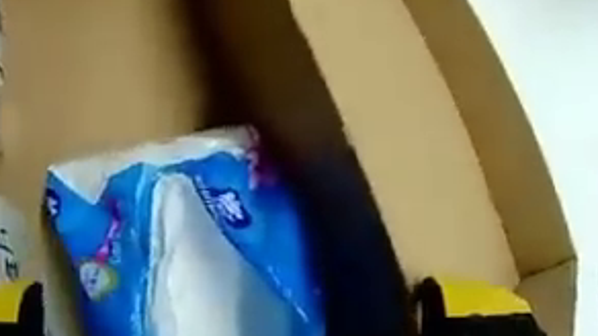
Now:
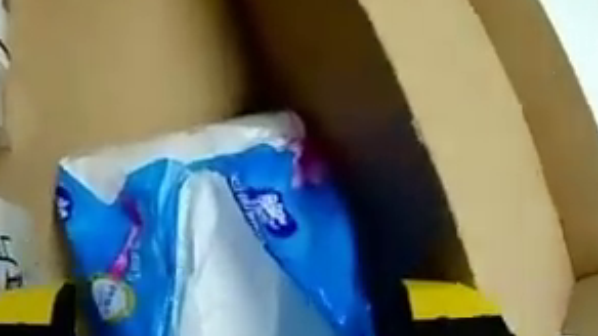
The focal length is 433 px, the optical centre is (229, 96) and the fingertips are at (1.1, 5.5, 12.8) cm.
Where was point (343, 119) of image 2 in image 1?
[292, 129]
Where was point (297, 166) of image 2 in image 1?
[253, 171]
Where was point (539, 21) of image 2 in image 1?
[483, 47]
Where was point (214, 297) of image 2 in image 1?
[184, 279]
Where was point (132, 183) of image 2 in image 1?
[112, 184]
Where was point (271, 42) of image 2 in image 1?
[233, 60]
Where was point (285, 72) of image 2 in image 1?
[245, 86]
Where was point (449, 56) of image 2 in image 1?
[386, 77]
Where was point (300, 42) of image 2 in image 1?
[256, 63]
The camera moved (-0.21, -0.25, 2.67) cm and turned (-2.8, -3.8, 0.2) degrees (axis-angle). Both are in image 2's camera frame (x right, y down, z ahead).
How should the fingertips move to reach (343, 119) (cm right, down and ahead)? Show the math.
Match in image 1: (292, 129)
Lens distortion: too large to triangulate
Estimated depth ≈ 14.0 cm
Right of the camera = (x - centre x) × depth / focal length = (343 - 229) × 14.0 / 433 = 3.7 cm
Down from the camera = (y - centre y) × depth / focal length = (119 - 96) × 14.0 / 433 = 0.7 cm
From the fingertips = (right, down, depth) - fingertips = (3.7, 0.7, 14.0) - (1.1, 5.5, 12.8) = (2.6, -4.8, 1.2) cm
Between the fingers? no
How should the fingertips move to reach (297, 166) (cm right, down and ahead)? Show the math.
Match in image 1: (253, 171)
Lens distortion: too large to triangulate
Estimated depth ≈ 14.5 cm
Right of the camera = (x - centre x) × depth / focal length = (297 - 229) × 14.5 / 433 = 2.3 cm
Down from the camera = (y - centre y) × depth / focal length = (166 - 96) × 14.5 / 433 = 2.3 cm
From the fingertips = (right, down, depth) - fingertips = (2.3, 2.3, 14.5) - (1.1, 5.5, 12.8) = (1.2, -3.2, 1.7) cm
Between the fingers? no
